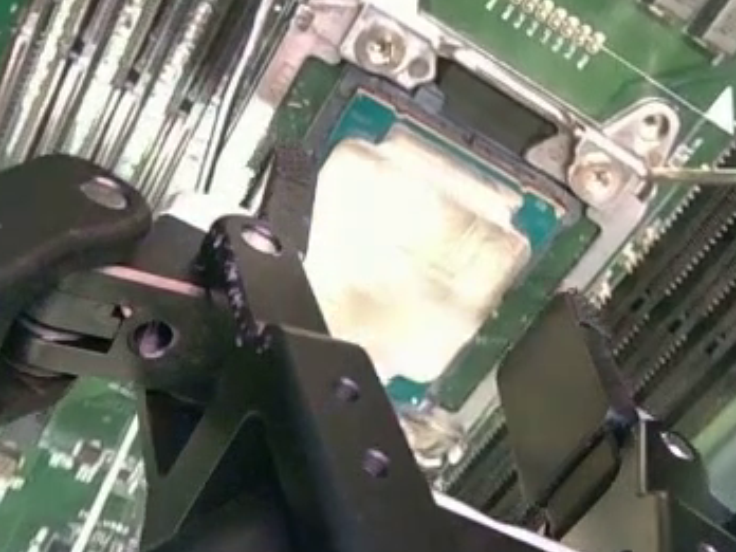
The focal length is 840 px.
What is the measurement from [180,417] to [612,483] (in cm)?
5.8

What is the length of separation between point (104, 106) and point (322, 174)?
0.134ft

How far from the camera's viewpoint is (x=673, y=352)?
0.177m

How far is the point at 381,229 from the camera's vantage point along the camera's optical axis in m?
0.156

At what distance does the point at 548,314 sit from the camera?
0.486 feet

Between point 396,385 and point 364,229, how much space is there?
0.037m

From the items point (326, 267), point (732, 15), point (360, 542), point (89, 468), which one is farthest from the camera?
point (89, 468)

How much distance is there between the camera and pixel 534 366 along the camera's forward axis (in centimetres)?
14.3

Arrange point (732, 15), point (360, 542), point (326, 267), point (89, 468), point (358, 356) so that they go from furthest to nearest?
1. point (89, 468)
2. point (326, 267)
3. point (732, 15)
4. point (358, 356)
5. point (360, 542)

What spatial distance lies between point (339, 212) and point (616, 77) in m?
0.055

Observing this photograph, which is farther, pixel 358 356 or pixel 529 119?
pixel 529 119

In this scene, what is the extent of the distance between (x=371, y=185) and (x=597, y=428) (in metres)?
0.060

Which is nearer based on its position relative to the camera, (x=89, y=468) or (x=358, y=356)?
(x=358, y=356)

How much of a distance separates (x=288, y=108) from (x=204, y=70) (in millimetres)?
16

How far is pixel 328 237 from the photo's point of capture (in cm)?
15.7

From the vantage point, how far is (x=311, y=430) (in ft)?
0.253

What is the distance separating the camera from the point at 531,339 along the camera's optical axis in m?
0.149

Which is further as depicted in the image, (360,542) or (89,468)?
(89,468)

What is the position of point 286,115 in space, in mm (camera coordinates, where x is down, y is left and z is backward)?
(-29, 15, -153)

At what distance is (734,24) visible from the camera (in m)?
0.140

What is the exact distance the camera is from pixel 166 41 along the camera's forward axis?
14.6 centimetres

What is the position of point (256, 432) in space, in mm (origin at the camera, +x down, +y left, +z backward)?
(17, 12, -90)

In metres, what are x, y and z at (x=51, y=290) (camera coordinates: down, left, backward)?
(0.002, 0.035, -0.093)
